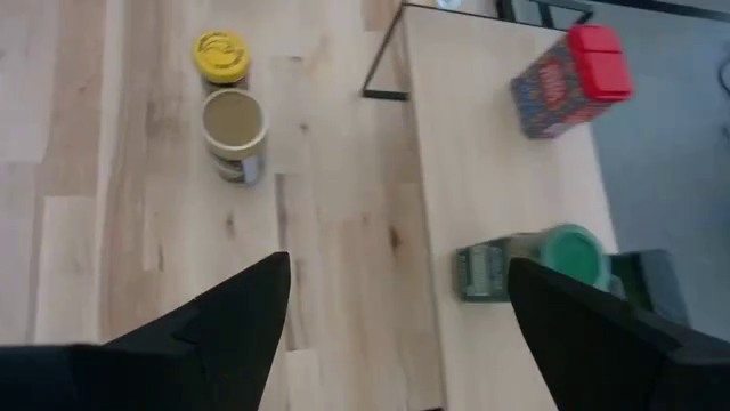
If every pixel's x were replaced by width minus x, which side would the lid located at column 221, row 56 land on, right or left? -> Right.
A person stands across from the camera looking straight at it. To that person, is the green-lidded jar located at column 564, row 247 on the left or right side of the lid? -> Left.
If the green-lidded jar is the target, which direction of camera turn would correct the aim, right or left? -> Right.
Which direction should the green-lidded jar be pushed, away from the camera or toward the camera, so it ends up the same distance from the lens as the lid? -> Away from the camera.
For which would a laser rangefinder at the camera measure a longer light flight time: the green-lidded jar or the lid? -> The lid.
